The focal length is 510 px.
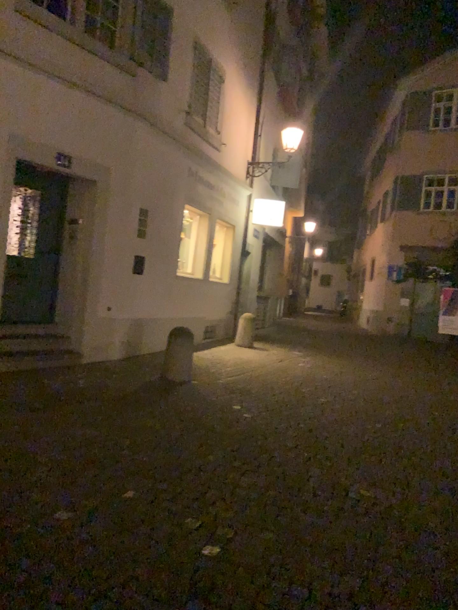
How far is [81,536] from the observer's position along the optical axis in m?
2.71

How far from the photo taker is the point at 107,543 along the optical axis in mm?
2676

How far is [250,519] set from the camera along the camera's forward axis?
3168 mm

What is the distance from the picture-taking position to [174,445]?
4219mm

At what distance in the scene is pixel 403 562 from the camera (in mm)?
2922

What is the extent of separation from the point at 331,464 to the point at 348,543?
4.22 ft

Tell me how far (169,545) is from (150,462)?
1093 mm

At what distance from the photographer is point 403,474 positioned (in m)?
4.31

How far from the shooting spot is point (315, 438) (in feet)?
16.2

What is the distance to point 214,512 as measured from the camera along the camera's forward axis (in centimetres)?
319

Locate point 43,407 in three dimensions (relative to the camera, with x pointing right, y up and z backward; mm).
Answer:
(-1689, -996, -4660)

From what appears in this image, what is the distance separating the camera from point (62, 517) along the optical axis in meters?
2.85

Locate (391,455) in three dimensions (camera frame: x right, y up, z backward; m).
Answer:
(1.51, -1.46, -4.74)

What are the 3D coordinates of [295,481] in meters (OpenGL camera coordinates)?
(0.51, -1.39, -3.88)
